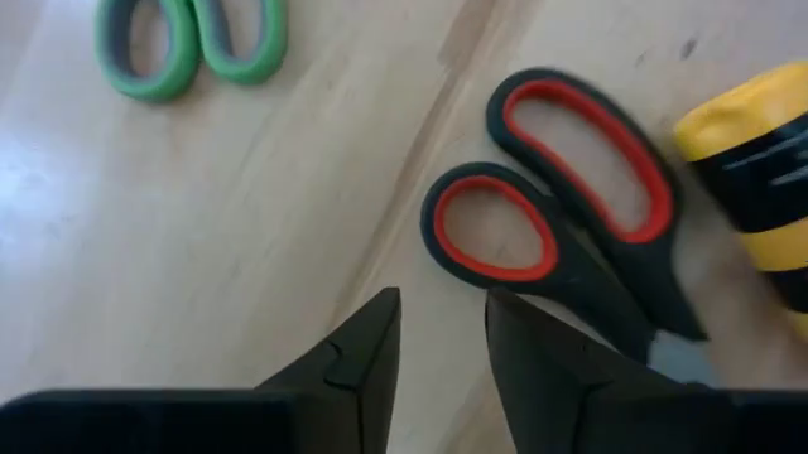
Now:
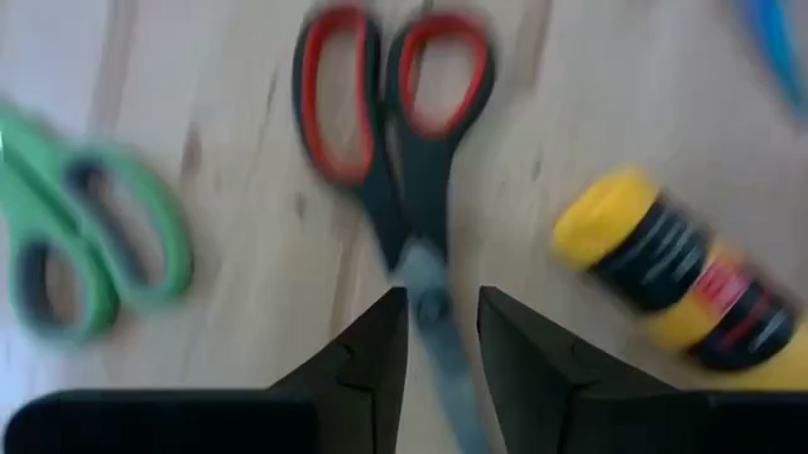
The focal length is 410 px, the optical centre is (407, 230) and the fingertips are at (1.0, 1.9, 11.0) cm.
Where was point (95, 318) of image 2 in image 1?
[172, 75]
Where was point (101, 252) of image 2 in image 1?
[196, 6]
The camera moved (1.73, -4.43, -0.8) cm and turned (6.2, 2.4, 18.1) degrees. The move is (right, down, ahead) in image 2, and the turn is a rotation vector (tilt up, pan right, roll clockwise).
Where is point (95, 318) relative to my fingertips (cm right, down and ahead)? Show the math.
In image 1: (172, 75)
Lens distortion: small
Without the rotation = (172, 75) rotated by (-6.2, -2.4, -18.1) degrees = (125, 202)
Parallax in y = 202 - 318 = -116 px
Pixels from centre = 202 - 230 = -28 px
Depth = (focal length × move down - pixels from centre × move ahead) / parallax = (410 × (-4.43) - (-28) × (-0.8)) / (-116) = (-1816.3 - 22.4) / (-116) = -1838.7 / (-116) = 15.9 cm
Right of the camera ≈ -12.3 cm
Down from the camera ≈ 3.5 cm
Offset = (right, down, depth) - fingertips = (-12.3, 3.5, 15.9) - (1.0, 1.9, 11.0) = (-13.3, 1.6, 4.9) cm
If I closed now, would that point be between the fingertips? no
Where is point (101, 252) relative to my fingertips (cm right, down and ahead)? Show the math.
In image 1: (196, 6)
Lens distortion: small
Without the rotation = (196, 6) rotated by (-6.2, -2.4, -18.1) degrees = (132, 131)
Parallax in y = 131 - 252 = -121 px
Pixels from centre = 131 - 230 = -99 px
Depth = (focal length × move down - pixels from centre × move ahead) / parallax = (410 × (-4.43) - (-99) × (-0.8)) / (-121) = (-1816.3 - 79.2) / (-121) = -1895.5 / (-121) = 15.7 cm
Right of the camera ≈ -11.9 cm
Down from the camera ≈ 0.9 cm
Offset = (right, down, depth) - fingertips = (-11.9, 0.9, 15.7) - (1.0, 1.9, 11.0) = (-12.9, -1.0, 4.7) cm
If I closed now, would that point be between the fingertips? no
